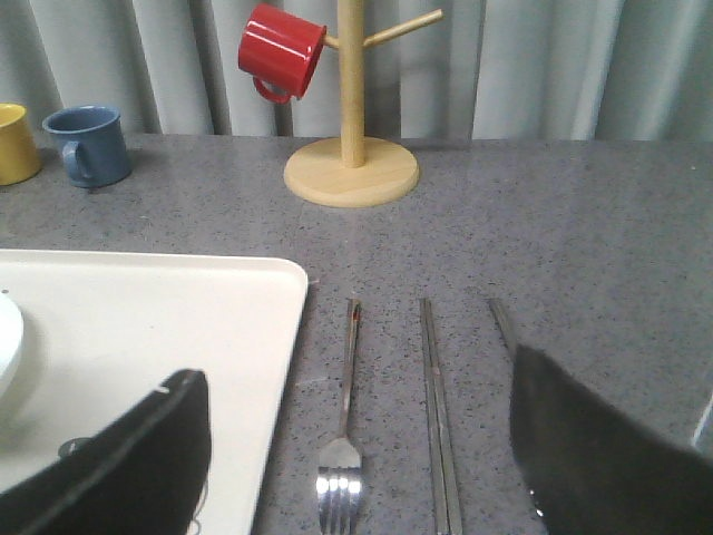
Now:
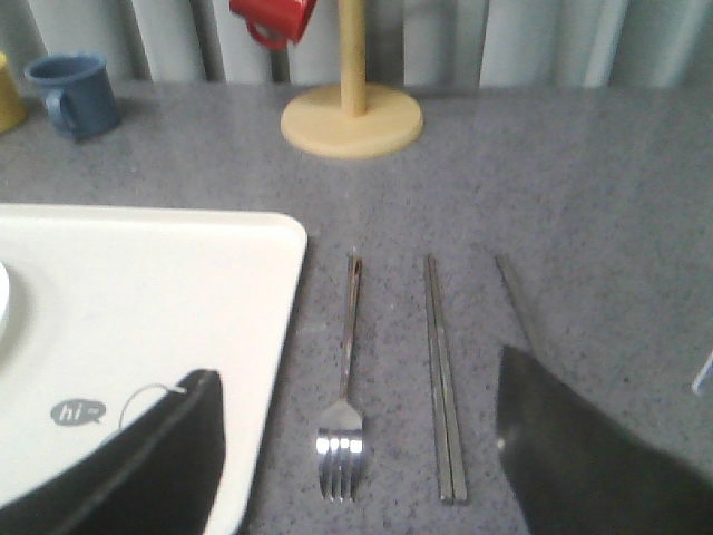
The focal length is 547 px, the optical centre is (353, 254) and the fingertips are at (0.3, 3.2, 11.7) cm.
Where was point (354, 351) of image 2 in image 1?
[353, 391]
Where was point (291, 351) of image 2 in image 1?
[292, 391]
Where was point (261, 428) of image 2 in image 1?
[262, 465]
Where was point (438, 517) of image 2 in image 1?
out of view
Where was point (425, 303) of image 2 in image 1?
[421, 344]
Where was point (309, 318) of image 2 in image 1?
[309, 359]
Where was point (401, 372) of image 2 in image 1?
[398, 412]
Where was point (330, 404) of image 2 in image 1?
[329, 441]
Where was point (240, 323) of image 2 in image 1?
[242, 363]
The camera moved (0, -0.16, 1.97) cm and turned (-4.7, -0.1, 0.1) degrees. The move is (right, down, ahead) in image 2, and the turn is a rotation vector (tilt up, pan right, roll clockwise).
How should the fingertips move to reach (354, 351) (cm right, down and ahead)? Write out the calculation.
In image 1: (353, 391)
Lens distortion: small
With the camera's turn undone = (353, 391) rotated by (4.7, 0.1, -0.1) degrees = (354, 344)
Shift in y = 344 − 351 = -7 px, too small to triangulate
Estimated depth ≈ 35.0 cm
Right of the camera = (x − centre x) × depth ÷ focal length = (354 − 353) × 35.0 ÷ 547 = 0.1 cm
Down from the camera = (y − centre y) × depth ÷ focal length = (351 − 254) × 35.0 ÷ 547 = 6.2 cm
Offset = (right, down, depth) − fingertips = (0.1, 6.2, 35.0) − (0.3, 3.2, 11.7) = (-0.2, 3.0, 23.3) cm
Is that point where the fingertips would close? no
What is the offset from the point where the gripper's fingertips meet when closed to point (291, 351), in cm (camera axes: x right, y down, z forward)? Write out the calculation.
In image 1: (292, 391)
Lens distortion: small
With the camera's turn undone = (292, 391) rotated by (4.7, 0.1, -0.1) degrees = (294, 344)
Shift in y = 344 − 351 = -7 px, too small to triangulate
Estimated depth ≈ 35.1 cm
Right of the camera = (x − centre x) × depth ÷ focal length = (291 − 353) × 35.1 ÷ 547 = -4.0 cm
Down from the camera = (y − centre y) × depth ÷ focal length = (351 − 254) × 35.1 ÷ 547 = 6.2 cm
Offset = (right, down, depth) − fingertips = (-4.0, 6.2, 35.1) − (0.3, 3.2, 11.7) = (-4.3, 3.0, 23.4) cm
Is that point where the fingertips would close? no
